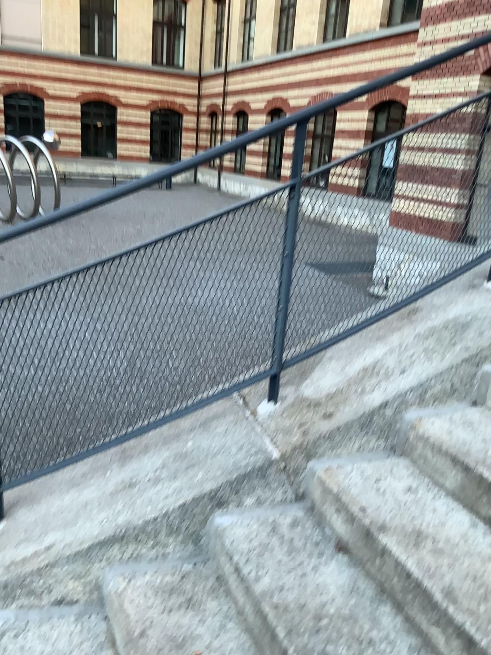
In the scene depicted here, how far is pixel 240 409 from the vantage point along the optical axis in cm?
203

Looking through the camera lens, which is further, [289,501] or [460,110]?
[460,110]

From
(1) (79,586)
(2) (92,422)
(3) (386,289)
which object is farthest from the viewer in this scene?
(3) (386,289)

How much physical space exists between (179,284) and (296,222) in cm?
44

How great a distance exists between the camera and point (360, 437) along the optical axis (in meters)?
1.80

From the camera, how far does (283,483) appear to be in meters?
1.75

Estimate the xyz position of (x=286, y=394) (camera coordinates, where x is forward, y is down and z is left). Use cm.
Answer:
(202, 27, -16)

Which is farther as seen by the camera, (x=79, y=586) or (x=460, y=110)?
(x=460, y=110)

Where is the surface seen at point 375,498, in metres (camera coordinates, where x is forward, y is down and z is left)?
(1.61, 0.53, -0.39)

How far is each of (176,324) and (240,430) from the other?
1.43 ft

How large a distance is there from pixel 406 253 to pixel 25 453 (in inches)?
59.6

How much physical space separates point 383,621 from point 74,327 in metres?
1.20

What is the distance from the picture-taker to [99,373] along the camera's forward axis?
1792 mm

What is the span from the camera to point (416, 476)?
5.55ft

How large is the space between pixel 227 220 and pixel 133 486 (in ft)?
3.06

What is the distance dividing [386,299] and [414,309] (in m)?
0.25

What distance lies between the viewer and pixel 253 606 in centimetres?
145

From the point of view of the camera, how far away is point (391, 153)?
1826mm

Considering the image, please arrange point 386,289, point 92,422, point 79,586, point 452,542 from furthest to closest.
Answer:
point 386,289
point 92,422
point 79,586
point 452,542

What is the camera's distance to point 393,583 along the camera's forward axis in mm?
1406

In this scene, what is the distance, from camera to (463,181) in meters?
2.01

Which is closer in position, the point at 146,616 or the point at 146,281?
the point at 146,616

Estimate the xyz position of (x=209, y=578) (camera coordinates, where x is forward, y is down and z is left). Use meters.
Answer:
(1.61, 0.77, 0.10)
